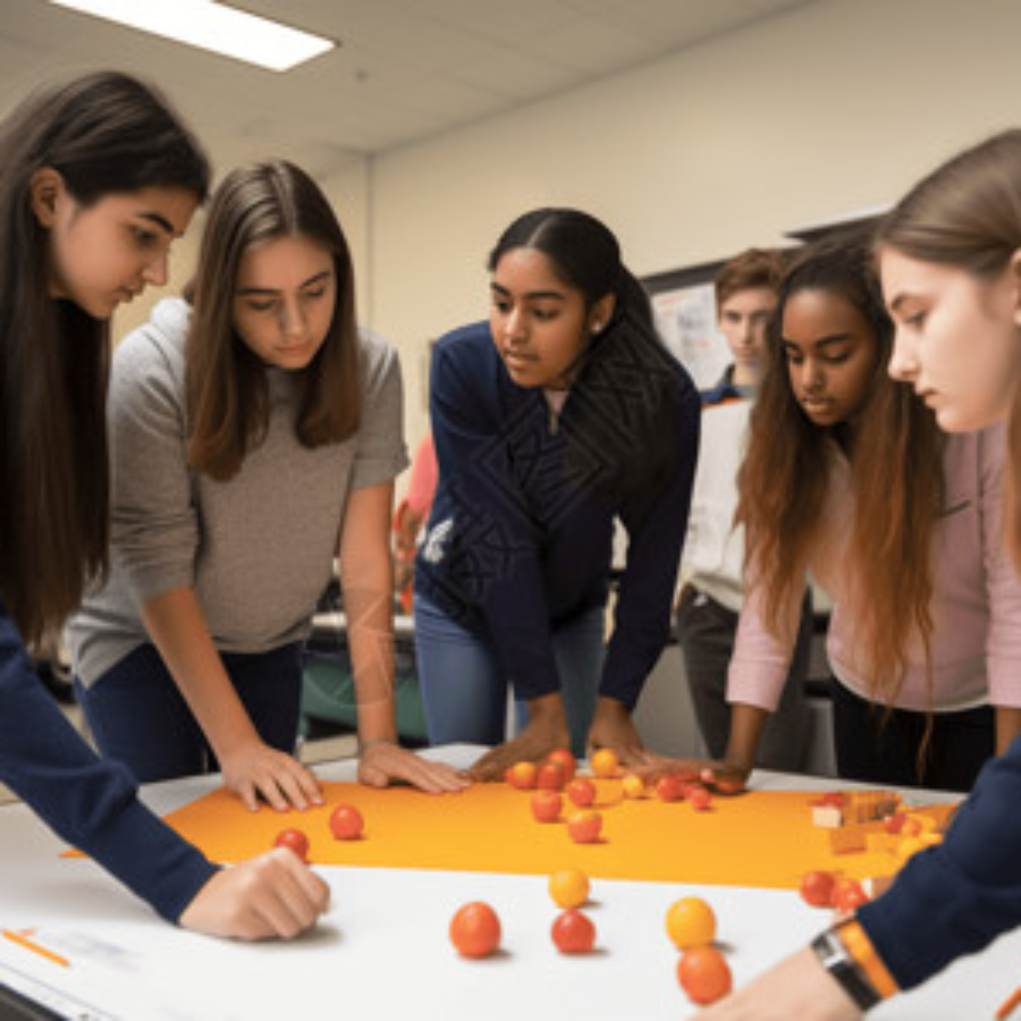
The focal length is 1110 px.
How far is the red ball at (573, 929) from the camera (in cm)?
89.8
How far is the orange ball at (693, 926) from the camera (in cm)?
90.1
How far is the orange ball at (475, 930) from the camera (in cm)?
88.8
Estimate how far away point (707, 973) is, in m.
0.797
